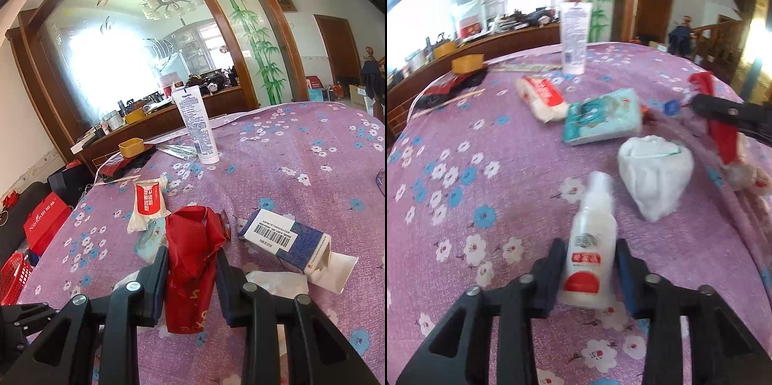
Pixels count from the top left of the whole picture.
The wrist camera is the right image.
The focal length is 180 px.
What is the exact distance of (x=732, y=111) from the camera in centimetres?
8.4

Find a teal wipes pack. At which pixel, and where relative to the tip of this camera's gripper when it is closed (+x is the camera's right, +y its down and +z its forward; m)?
(603, 119), offset (0.014, -0.106, 0.028)

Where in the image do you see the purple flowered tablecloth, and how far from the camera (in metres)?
[473, 166], 0.174 metres

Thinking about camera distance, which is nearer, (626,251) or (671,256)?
(626,251)

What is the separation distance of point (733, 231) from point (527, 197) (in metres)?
0.196

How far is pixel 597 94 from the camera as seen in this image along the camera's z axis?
0.256 metres

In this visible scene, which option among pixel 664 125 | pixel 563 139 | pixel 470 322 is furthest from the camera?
pixel 664 125

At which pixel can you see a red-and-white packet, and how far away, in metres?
(544, 95), 0.205 metres

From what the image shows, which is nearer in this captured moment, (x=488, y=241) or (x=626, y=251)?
(x=626, y=251)

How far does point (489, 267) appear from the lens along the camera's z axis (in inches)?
4.60

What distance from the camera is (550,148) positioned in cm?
18.5

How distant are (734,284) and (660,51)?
2.556 feet

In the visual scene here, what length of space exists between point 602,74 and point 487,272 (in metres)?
0.375

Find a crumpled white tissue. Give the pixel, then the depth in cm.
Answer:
(654, 174), 11.8 cm

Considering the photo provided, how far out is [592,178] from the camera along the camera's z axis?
14.4 cm

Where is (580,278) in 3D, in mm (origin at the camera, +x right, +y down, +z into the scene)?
(0, 47, 91)

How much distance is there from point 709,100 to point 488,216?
0.201 meters

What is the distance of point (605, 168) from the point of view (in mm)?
169

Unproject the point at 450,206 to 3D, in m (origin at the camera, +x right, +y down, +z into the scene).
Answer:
(-0.128, 0.012, 0.147)

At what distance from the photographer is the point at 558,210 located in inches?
5.70

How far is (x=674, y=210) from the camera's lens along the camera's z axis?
0.143 meters

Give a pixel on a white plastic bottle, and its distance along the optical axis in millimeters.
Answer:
(592, 234), 105 millimeters
